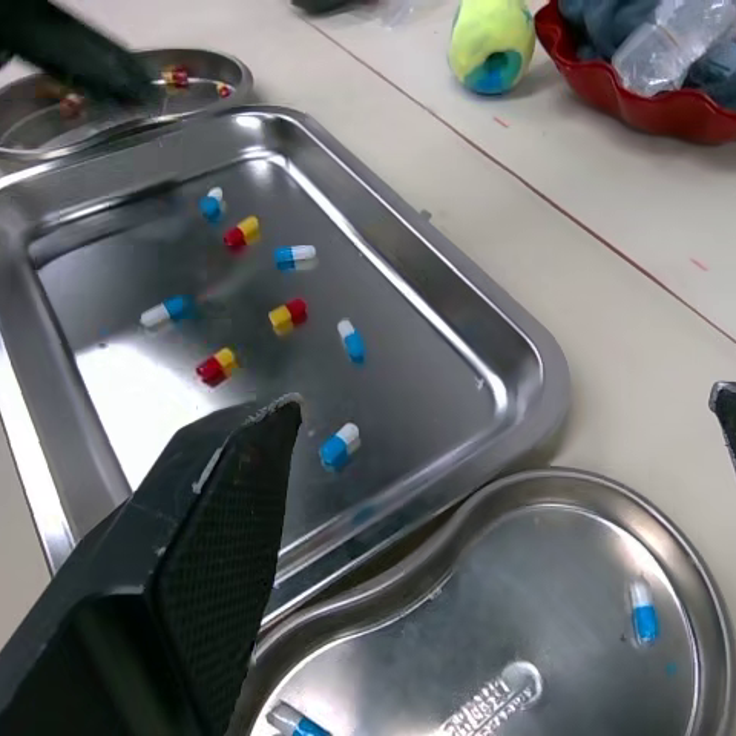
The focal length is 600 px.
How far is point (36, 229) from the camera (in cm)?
33.6
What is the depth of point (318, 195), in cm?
36.6
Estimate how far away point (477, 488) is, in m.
0.225
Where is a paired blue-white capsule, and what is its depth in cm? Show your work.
Pixel: (341, 445)
Edges: (322, 465), (358, 429)
Apparent size = sqrt((358 - 322)^2 + (465 - 429)^2) = 51 px
Real size: about 2.2 cm
Distance from the camera = focal length * real size / apparent size = 600 * 2.2 / 51 = 25.9 cm
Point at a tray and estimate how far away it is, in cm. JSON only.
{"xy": [75, 246], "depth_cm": 33.1}
